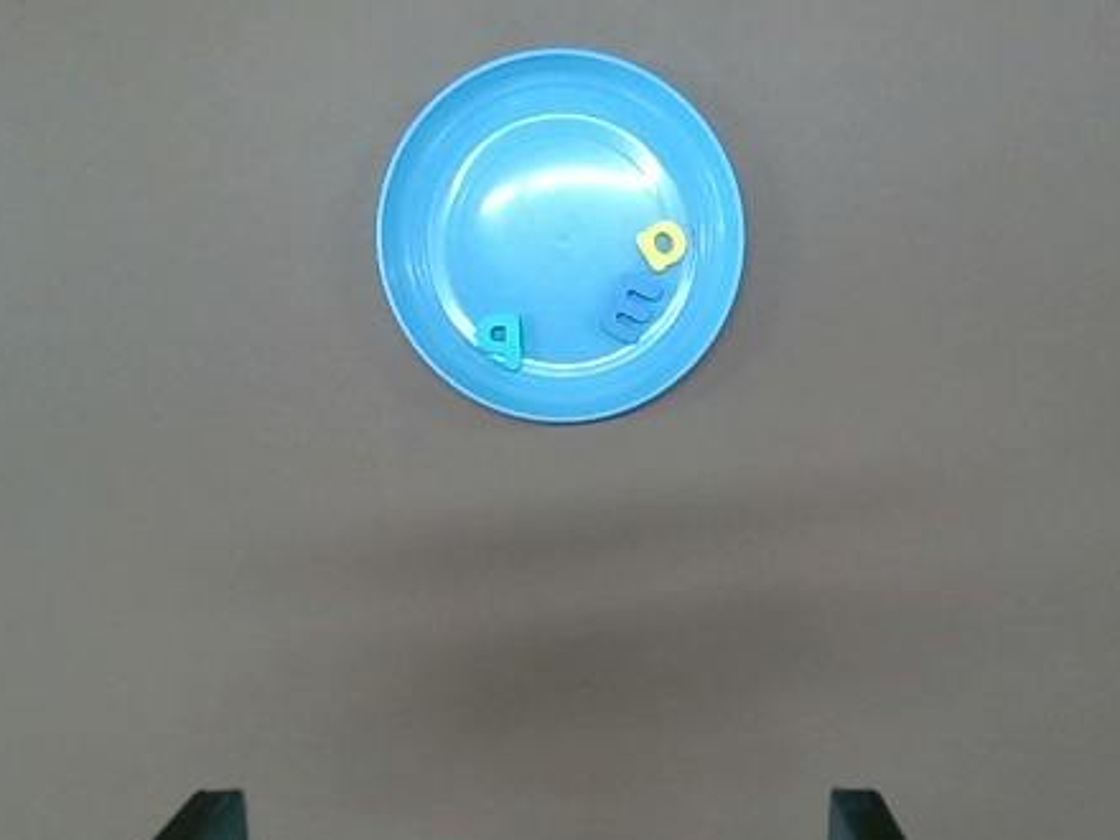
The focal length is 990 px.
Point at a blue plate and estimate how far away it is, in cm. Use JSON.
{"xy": [546, 98], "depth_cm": 53.1}
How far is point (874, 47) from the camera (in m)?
0.537
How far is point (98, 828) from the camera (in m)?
0.606
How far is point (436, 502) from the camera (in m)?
0.575
